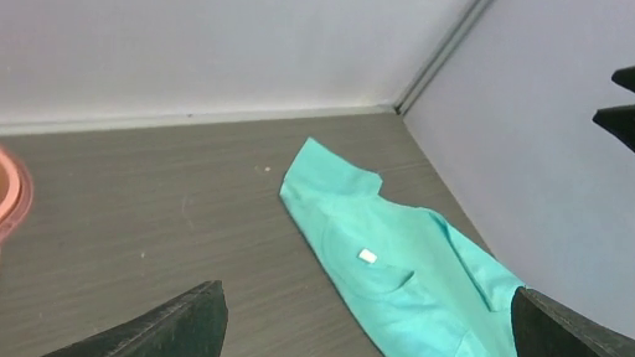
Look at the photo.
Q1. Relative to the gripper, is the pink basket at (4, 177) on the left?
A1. Yep

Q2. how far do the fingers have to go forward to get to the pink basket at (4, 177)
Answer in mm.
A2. 222 millimeters.

